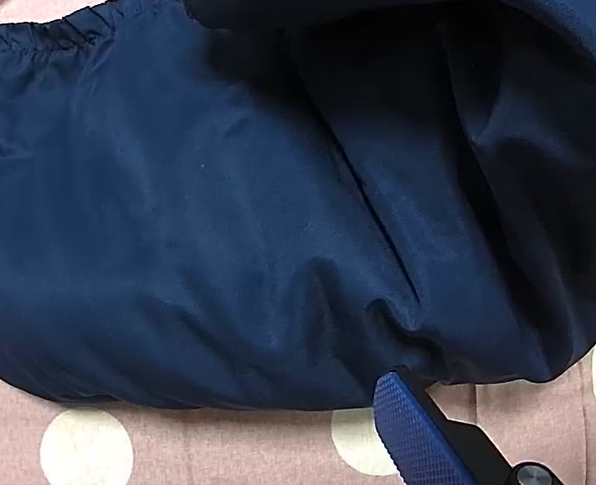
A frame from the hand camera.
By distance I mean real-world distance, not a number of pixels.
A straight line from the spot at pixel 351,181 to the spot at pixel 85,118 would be 18.0 centimetres long.
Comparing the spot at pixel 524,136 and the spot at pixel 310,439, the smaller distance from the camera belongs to the spot at pixel 524,136.
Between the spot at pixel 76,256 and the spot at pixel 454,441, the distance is 21.8 centimetres.
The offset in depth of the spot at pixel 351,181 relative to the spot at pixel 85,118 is -6.4 centimetres.
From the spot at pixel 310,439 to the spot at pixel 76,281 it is 18.3 centimetres.
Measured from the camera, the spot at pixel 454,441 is 9.0 centimetres away.
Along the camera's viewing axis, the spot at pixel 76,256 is 24.9 centimetres out.
